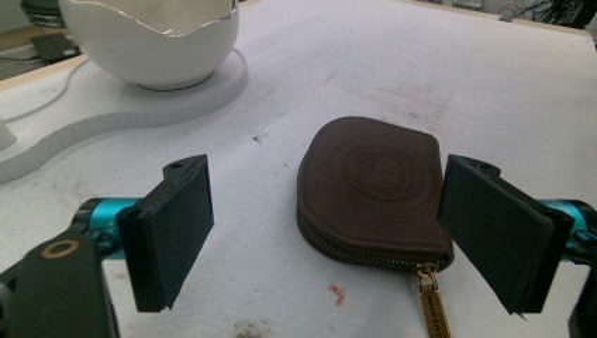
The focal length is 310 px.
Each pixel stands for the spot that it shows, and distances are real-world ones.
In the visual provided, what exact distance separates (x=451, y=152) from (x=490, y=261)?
7.05 inches

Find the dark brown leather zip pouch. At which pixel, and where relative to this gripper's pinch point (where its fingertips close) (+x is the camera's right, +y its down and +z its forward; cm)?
(373,190), offset (3.2, 0.5, 5.7)

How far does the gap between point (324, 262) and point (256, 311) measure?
0.04 m

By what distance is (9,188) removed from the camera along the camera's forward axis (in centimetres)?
20.1

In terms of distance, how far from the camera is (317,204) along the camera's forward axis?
16.4cm

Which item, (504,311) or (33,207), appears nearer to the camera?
(504,311)

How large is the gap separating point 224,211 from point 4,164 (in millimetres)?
152

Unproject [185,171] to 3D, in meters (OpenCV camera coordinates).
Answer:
(-0.034, 0.001, 0.093)

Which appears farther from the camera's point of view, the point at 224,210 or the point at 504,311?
the point at 224,210

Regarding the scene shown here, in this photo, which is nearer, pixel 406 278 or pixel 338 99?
pixel 406 278

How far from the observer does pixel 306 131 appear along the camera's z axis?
10.12 inches

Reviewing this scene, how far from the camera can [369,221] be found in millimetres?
157

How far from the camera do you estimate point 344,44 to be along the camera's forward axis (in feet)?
1.33

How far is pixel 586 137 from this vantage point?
26.6 cm

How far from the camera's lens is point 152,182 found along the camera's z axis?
20.9 centimetres

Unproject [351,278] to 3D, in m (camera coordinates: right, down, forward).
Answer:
(0.028, 0.058, 0.162)

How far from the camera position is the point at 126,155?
0.23 metres

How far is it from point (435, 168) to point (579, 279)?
0.09m
